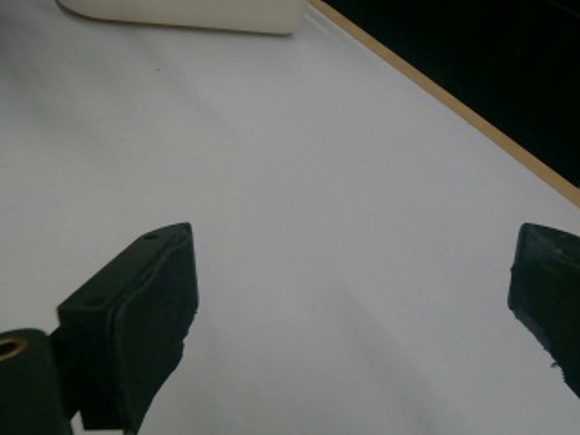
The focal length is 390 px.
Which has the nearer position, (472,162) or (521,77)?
(472,162)

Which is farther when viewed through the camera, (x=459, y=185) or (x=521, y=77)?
(x=521, y=77)

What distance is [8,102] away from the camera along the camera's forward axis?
24.2cm

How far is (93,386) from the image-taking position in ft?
0.213

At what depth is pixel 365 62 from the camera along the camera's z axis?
46.3 cm

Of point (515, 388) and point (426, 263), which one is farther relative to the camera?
point (426, 263)

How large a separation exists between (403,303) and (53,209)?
185 millimetres

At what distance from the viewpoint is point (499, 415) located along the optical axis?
7.10 inches

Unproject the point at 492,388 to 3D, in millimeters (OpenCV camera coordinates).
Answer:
(102, 86, 190)

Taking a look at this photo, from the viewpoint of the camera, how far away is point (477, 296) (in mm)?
233

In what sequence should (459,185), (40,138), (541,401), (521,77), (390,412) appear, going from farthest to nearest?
1. (521,77)
2. (459,185)
3. (40,138)
4. (541,401)
5. (390,412)

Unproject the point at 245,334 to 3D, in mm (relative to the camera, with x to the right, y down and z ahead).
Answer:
(-19, 52, 178)

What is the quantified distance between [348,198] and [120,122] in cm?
15.6

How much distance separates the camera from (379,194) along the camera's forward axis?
0.280 meters

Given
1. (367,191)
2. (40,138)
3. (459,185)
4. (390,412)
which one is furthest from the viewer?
(459,185)

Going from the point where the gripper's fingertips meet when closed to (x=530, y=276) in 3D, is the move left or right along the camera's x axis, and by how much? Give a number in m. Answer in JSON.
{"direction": "right", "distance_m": 0.037}

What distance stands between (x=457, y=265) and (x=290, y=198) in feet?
0.384

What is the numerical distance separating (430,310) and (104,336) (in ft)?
0.624

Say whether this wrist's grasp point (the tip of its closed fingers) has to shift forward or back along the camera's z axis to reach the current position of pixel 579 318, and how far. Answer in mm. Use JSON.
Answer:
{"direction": "back", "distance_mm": 41}

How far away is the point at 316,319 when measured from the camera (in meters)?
0.192

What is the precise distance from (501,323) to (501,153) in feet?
0.760

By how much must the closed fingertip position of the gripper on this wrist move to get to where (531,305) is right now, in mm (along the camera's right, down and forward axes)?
(37, 11, -27)

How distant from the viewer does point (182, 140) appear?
26.2cm

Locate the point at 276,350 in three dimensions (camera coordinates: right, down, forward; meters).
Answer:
(-0.006, 0.059, 0.176)

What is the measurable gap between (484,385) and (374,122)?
0.241m

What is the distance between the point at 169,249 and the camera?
0.276 feet

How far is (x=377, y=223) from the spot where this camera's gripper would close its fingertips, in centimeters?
15.1
